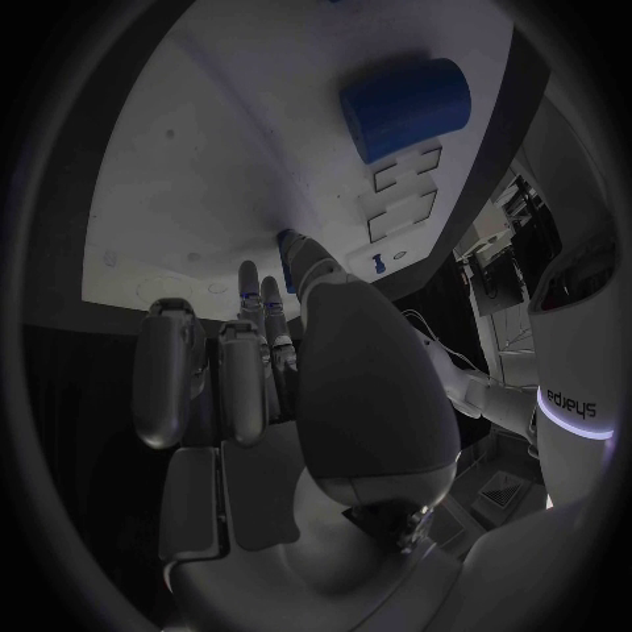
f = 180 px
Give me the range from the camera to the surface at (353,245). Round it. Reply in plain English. In this image, the depth of the surface at (353,245) is roughly 20 centimetres.
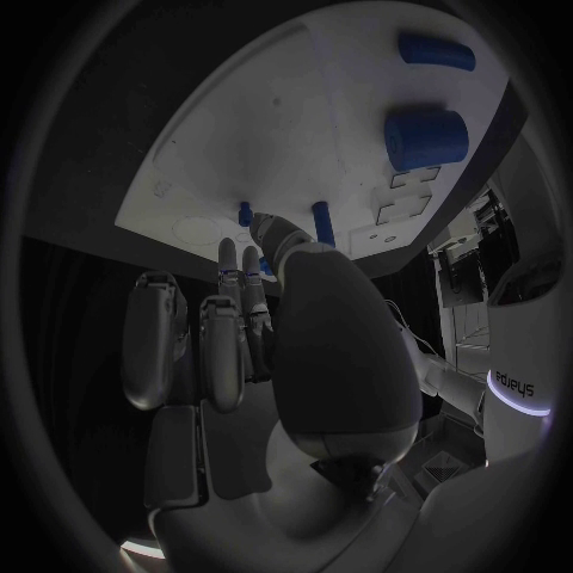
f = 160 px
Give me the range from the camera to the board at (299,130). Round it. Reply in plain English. In this image, the depth of the board at (299,130) is roughly 8 centimetres.
